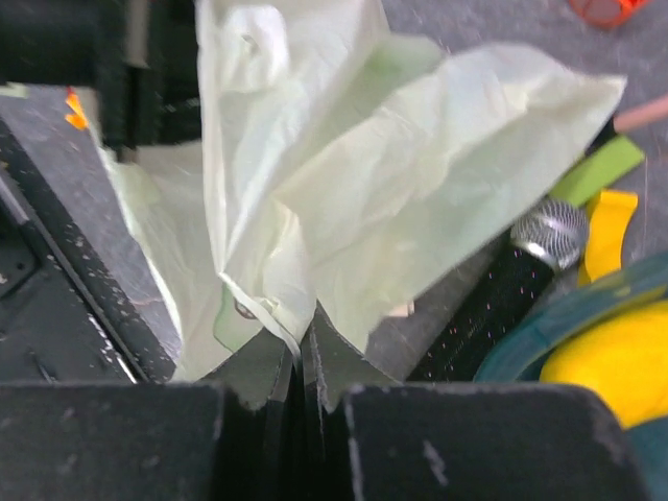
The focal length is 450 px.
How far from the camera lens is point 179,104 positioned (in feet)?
0.695

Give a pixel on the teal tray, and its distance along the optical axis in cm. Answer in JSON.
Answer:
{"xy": [583, 309], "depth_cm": 27.5}

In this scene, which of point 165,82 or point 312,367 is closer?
point 312,367

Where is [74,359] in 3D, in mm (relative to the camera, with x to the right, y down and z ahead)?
(-227, 95, 377)

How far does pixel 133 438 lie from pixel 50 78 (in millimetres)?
192

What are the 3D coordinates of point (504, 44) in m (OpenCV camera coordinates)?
(0.147, -0.179, 0.400)

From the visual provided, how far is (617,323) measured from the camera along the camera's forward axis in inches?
11.70

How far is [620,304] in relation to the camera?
0.275 metres

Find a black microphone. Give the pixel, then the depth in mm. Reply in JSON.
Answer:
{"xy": [531, 261], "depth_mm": 320}

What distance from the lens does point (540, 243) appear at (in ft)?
1.043

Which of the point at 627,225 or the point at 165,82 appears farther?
the point at 627,225

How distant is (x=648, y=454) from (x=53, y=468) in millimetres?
399

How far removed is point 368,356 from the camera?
1.167 feet

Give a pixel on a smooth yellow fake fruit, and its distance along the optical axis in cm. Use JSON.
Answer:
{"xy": [640, 361], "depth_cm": 28.1}

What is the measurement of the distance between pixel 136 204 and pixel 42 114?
315mm

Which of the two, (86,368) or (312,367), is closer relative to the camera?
(312,367)

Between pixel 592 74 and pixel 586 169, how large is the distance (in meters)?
0.092

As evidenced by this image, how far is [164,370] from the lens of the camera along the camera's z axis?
37.1 cm

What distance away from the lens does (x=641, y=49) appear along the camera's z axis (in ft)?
1.269

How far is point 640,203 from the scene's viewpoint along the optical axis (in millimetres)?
361
